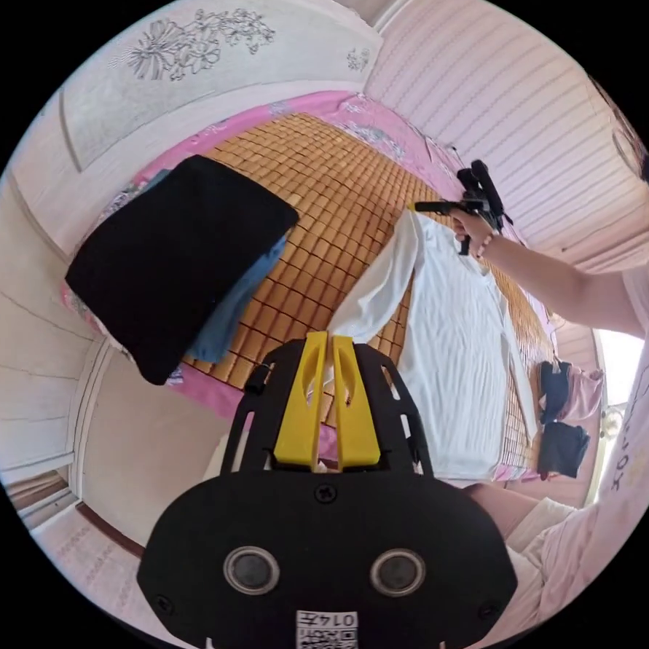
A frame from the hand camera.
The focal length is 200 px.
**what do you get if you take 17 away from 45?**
45 minus 17 is 28.

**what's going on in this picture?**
a fisheye view shows a black gripper with yellow jaws over a bed with clothes on it, while someone on the right holds another black device.

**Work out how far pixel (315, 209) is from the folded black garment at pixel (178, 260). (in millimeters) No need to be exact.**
Around 292mm

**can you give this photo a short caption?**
clothes laid out on a bed, with a yellow-tipped gripper in front.

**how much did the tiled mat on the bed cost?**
can't tell from the photo

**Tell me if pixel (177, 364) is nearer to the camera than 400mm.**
Yes

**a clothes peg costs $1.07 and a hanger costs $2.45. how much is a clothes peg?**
a clothes peg costs $1.07.

